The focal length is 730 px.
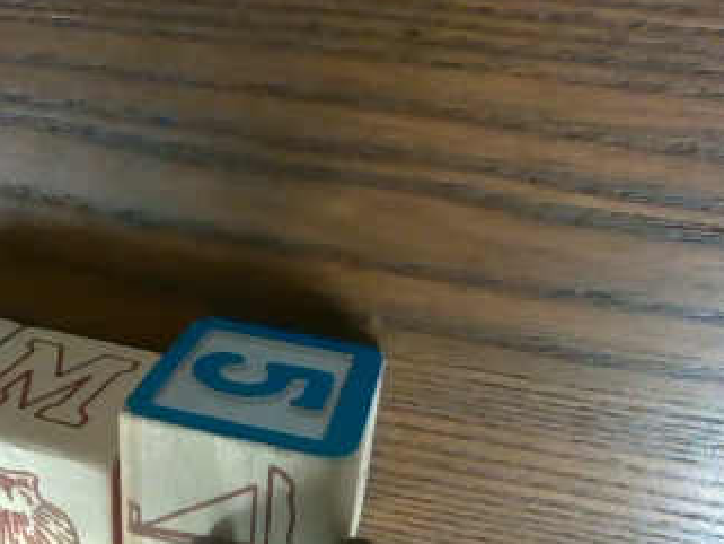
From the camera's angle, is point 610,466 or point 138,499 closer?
point 138,499

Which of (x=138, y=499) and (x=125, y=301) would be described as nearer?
(x=138, y=499)

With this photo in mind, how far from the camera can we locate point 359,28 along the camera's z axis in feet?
0.318

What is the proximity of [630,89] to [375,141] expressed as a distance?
32 mm

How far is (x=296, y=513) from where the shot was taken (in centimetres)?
8.7

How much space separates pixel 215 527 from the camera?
3.50 inches

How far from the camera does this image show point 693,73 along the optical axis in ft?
0.305

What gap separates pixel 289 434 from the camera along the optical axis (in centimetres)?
8.7

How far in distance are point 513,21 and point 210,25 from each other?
0.039 meters

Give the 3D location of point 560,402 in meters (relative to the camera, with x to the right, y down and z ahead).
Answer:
(0.029, 0.019, 0.111)

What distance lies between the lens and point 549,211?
101 millimetres

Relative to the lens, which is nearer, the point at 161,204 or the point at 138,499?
the point at 138,499

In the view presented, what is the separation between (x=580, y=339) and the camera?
10.7 centimetres

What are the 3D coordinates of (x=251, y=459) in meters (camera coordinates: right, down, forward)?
(-0.013, 0.022, 0.085)

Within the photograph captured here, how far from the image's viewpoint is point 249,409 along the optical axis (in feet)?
0.297

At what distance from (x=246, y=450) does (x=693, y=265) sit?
0.206 ft

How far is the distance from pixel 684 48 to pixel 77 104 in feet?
0.267

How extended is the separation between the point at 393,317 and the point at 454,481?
0.030 m

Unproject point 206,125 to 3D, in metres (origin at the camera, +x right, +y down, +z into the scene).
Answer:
(-0.023, -0.021, 0.104)

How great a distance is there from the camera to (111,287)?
0.116 m
